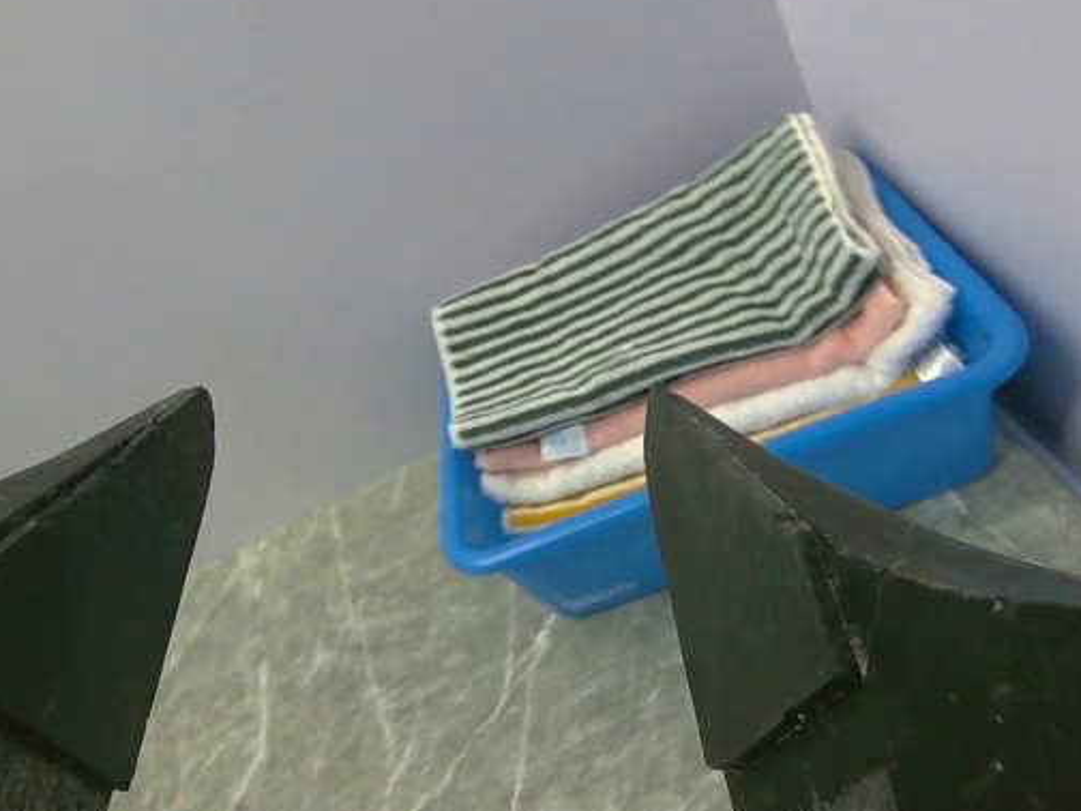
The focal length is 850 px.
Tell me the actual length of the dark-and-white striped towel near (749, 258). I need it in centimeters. 33.2cm
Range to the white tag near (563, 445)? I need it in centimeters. 64.7cm
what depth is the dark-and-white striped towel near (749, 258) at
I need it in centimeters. 65.1cm
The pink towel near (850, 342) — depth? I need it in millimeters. 593mm
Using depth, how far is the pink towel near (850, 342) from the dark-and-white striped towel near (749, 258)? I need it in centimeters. 10.0cm
